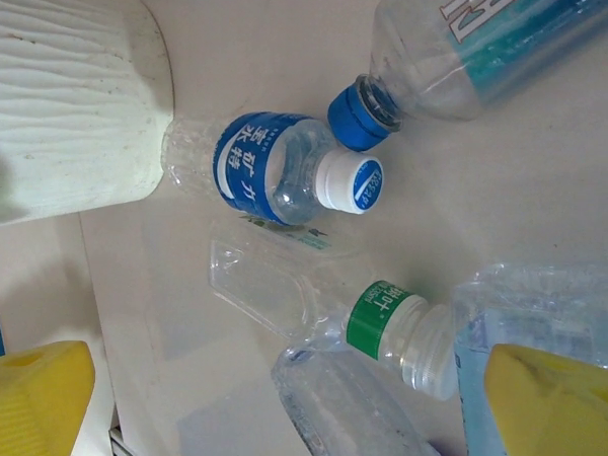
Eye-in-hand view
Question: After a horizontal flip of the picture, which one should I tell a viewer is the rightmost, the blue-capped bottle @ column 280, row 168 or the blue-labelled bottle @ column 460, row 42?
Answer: the blue-capped bottle

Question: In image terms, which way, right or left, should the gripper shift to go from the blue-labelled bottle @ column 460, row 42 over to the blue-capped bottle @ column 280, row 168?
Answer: left

